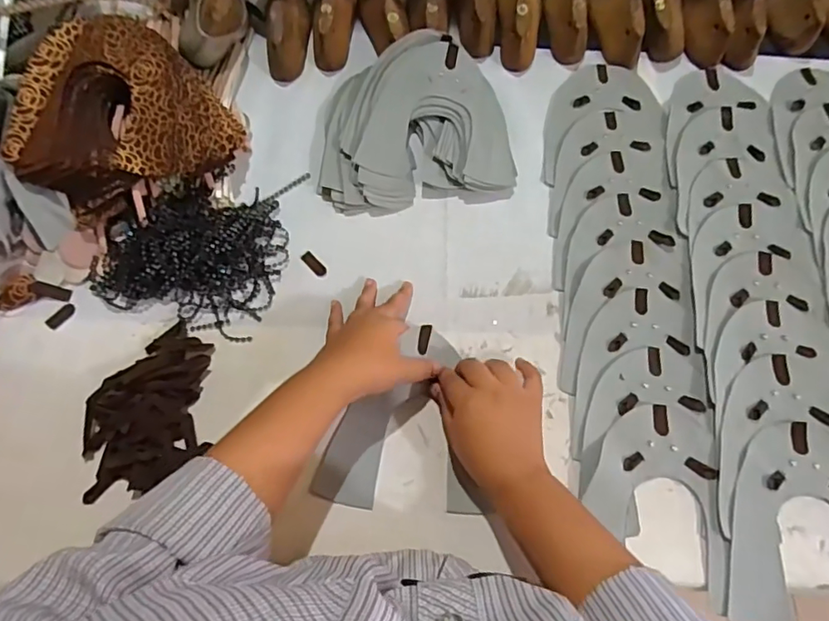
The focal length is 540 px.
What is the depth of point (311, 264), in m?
0.531
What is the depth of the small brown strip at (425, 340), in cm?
48.0
